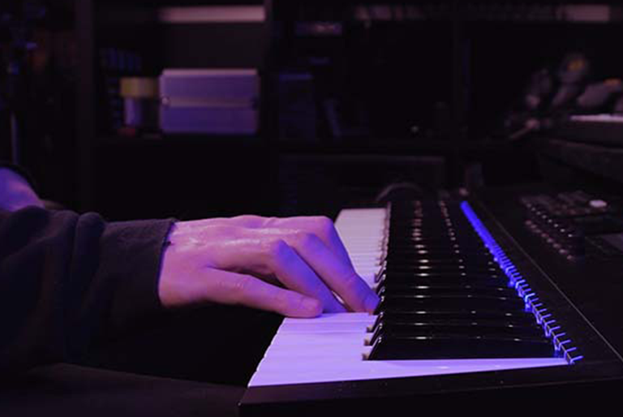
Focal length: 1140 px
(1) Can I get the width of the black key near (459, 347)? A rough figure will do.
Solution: 0.01 meters.
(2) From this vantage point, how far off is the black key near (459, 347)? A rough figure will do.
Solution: 0.62 meters.
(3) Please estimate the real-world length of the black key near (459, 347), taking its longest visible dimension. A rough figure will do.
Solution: 0.10 meters.
